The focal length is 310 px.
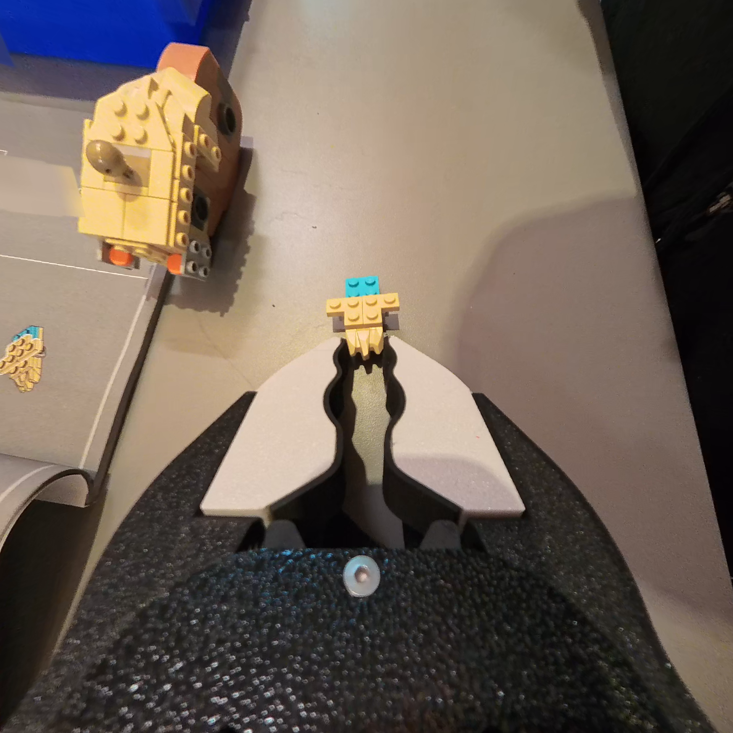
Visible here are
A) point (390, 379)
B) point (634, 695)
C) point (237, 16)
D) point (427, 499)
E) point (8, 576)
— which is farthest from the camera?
point (237, 16)

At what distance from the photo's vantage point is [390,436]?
0.08m

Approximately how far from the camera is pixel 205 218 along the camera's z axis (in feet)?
0.47

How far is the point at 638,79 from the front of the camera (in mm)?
176

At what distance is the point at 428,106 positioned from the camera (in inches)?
7.20

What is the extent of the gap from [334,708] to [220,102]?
0.680 feet

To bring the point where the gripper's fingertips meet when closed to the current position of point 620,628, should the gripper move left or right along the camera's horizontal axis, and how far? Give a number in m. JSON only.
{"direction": "right", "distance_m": 0.039}

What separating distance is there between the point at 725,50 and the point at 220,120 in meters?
0.22

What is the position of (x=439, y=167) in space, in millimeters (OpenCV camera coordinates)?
(41, -113, 174)

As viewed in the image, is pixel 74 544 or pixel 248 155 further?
pixel 248 155

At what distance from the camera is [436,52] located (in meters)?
0.19

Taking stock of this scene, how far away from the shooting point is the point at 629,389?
146 mm

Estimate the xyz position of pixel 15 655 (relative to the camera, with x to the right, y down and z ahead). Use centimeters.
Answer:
(-13.5, 11.1, 11.8)

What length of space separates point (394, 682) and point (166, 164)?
15.2cm

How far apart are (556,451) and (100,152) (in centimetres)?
20.5

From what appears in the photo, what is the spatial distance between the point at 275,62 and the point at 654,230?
241 mm

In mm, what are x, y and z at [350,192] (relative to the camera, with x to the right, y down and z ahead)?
(-9, -95, 169)

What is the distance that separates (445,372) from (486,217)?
11.1cm

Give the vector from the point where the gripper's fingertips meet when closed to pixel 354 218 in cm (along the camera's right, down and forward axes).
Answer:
(-0.6, -6.9, 2.2)

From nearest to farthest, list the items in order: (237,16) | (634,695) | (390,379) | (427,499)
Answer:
(634,695) → (427,499) → (390,379) → (237,16)

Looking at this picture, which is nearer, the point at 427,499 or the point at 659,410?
the point at 427,499

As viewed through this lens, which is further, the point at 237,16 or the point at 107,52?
the point at 237,16

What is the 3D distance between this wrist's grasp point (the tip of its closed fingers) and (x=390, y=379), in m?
0.05

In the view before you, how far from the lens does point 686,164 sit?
0.485ft

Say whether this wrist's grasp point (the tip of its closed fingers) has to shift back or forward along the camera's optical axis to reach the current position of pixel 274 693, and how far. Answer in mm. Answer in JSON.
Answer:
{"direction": "back", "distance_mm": 105}

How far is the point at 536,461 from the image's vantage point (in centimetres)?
7.3

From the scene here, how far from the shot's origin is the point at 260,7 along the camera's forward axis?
0.20 metres
